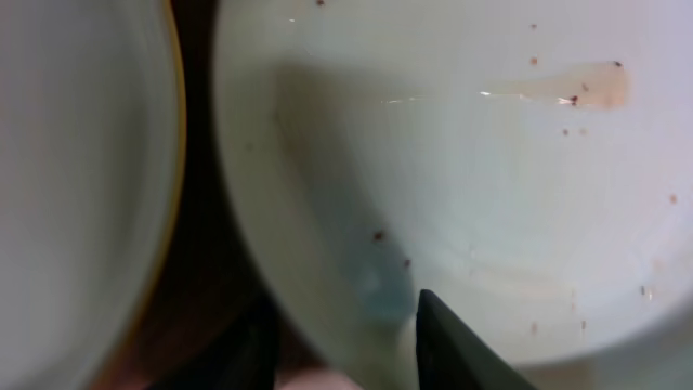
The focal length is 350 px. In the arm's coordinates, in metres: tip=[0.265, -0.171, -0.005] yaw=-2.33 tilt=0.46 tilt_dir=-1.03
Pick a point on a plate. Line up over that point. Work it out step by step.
Plate: at (92, 139)
Where the gripper would land: (342, 321)
Error right in the picture ≈ -0.063 m
Error up in the picture ≈ 0.048 m
Picture right, in the arm's axes = (cos(yaw), sin(yaw)) = (cos(-2.33), sin(-2.33)) = (-0.688, -0.725)
Picture up, in the arm's axes = (-sin(yaw), cos(yaw)) = (0.725, -0.688)
Move = error right × picture right + error up × picture up = -0.063 × (-0.688, -0.725) + 0.048 × (0.725, -0.688) = (0.078, 0.013) m
New position = tip + move = (0.265, -0.171) + (0.078, 0.013) = (0.343, -0.158) m
Distance to move = √(0.078² + 0.013²) = 0.079 m
Lined up before moving (within 0.02 m)? 0.079 ≥ 0.02, so no
